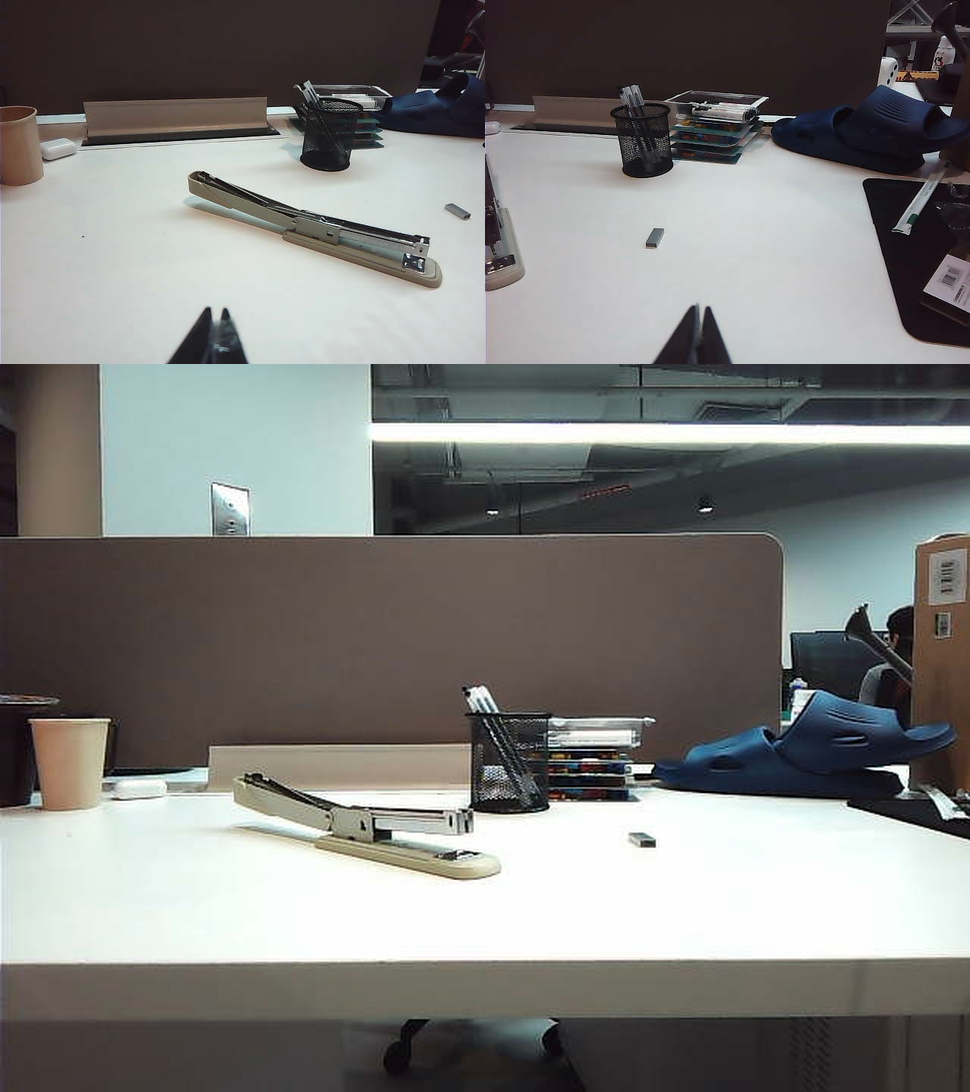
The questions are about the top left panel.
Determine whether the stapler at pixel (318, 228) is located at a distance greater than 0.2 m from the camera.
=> Yep
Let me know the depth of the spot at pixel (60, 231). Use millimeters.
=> 392 mm
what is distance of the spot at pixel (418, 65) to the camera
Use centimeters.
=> 85.4 cm
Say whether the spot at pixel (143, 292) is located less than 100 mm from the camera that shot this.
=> Nope
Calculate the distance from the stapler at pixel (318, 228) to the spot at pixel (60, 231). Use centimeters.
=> 28.9 cm
